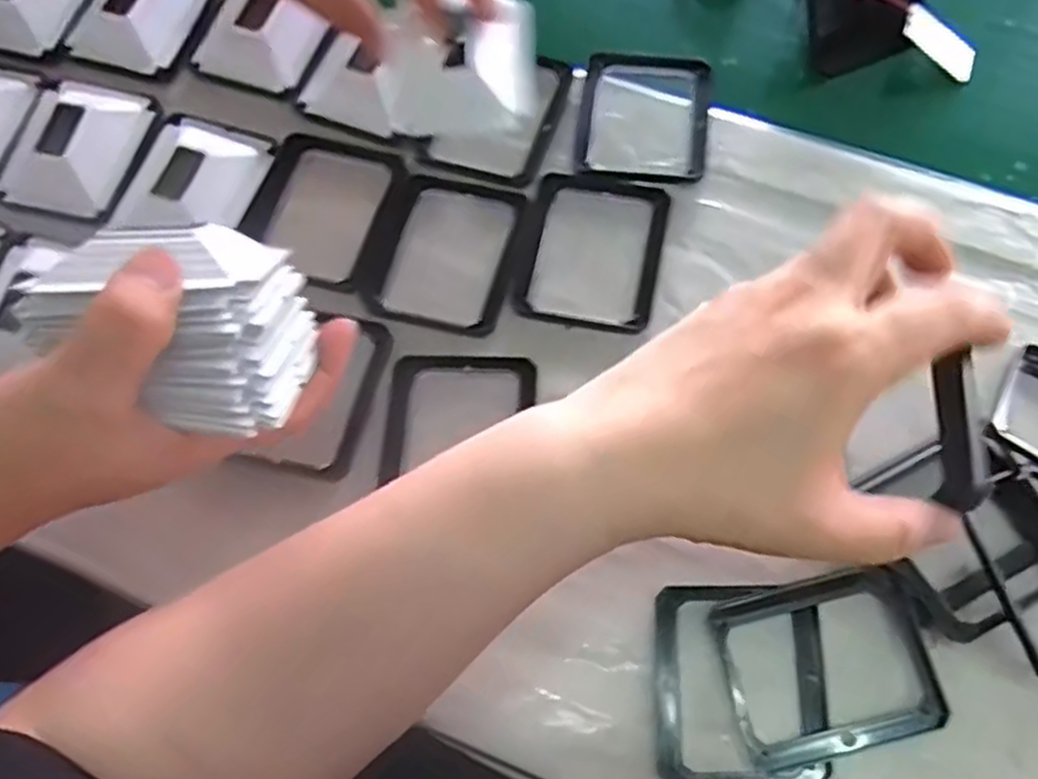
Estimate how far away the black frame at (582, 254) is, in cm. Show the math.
Endpoints: (606, 177), (578, 327)
Real size ≈ 7.6 cm
Size in the image = √((606 - 578)² + (327 - 177)²) = 153 px
Focal length ≈ 750 px
Depth = focal length · real size / size in the image = 750 · 7.6 / 153 = 37.3 cm
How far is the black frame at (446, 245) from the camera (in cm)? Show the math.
Endpoints: (463, 181), (425, 326)
Real size ≈ 7.4 cm
Size in the image = √((463 - 425)² + (326 - 181)²) = 150 px
Depth = focal length · real size / size in the image = 750 · 7.4 / 150 = 37.0 cm
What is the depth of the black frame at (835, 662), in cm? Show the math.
Endpoints: (726, 692), (922, 639)
Real size ≈ 8.3 cm
Size in the image = √((922 - 726)² + (692 - 639)²) = 203 px
Depth = focal length · real size / size in the image = 750 · 8.3 / 203 = 30.7 cm
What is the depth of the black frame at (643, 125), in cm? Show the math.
Endpoints: (578, 118), (708, 118)
Real size ≈ 6.8 cm
Size in the image = 708 - 578 = 130 px
Depth = focal length · real size / size in the image = 750 · 6.8 / 130 = 39.2 cm
